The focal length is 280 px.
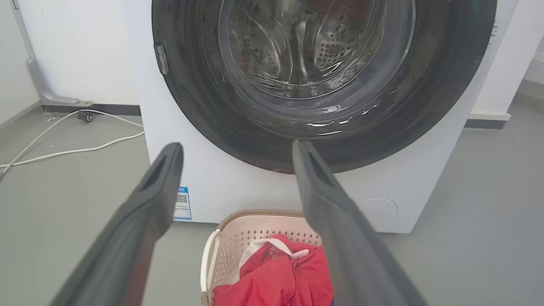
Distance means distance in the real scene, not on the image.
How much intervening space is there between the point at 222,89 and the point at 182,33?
11.1 centimetres

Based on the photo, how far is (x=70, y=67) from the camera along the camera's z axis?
102.3cm

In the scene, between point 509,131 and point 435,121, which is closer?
point 435,121

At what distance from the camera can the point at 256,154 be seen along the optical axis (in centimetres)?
51.6

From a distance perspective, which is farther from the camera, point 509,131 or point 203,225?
point 509,131

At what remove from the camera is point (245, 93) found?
19.59 inches

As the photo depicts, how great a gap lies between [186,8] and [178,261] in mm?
524

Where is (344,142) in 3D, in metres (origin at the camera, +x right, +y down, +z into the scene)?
(0.127, -0.019, 0.501)

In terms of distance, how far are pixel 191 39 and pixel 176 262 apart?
481mm

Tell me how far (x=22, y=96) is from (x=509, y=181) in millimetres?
1764

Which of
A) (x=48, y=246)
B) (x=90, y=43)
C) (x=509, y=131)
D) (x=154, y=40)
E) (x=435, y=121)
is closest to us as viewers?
(x=154, y=40)

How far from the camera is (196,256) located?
636 mm

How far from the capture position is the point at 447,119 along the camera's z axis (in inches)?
20.47

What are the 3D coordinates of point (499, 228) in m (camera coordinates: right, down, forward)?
(0.604, 0.201, 0.773)

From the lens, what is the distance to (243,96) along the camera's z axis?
1.622ft

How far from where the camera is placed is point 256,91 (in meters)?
0.509

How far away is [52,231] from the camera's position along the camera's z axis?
0.662 m

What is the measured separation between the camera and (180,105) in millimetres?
461

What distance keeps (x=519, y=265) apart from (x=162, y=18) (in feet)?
3.034

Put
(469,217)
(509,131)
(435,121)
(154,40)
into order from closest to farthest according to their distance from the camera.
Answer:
(154,40) → (435,121) → (469,217) → (509,131)

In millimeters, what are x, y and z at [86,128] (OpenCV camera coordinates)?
(-753, -95, 1058)

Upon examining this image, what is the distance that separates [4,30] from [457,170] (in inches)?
64.96

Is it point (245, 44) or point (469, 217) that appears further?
point (469, 217)
